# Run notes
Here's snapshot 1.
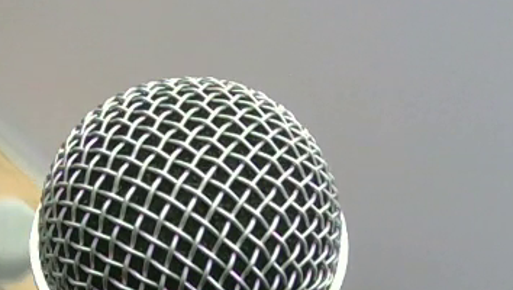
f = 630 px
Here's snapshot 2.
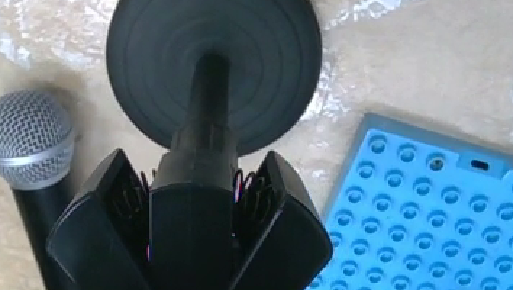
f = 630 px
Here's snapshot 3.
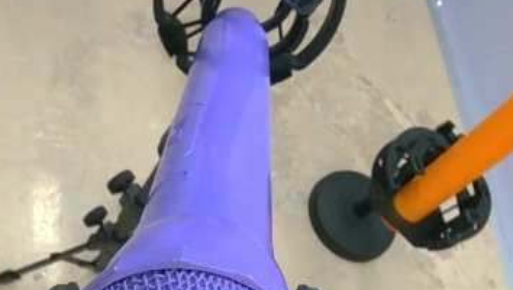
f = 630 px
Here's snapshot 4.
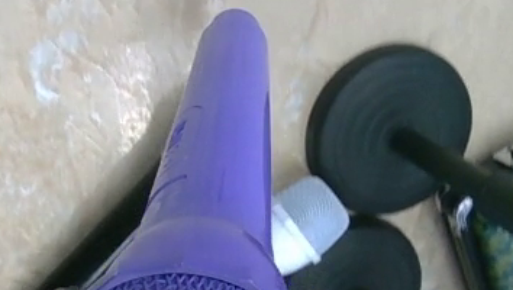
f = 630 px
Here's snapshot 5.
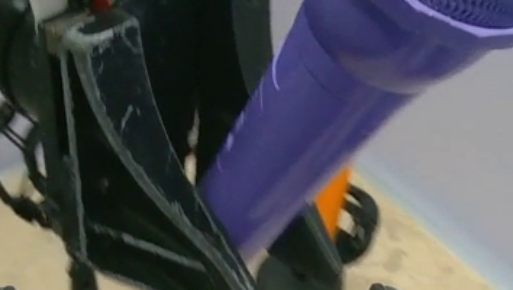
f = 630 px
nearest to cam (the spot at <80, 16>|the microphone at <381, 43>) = the microphone at <381, 43>
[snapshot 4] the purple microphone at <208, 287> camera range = 11 centimeters
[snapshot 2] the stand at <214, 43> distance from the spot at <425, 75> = 11 centimeters
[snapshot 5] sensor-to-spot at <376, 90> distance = 14 centimeters
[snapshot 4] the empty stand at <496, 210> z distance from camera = 31 centimeters
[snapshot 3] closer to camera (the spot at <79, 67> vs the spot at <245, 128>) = the spot at <245, 128>
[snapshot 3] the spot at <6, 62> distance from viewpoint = 65 centimeters
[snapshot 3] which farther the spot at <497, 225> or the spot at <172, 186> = the spot at <497, 225>
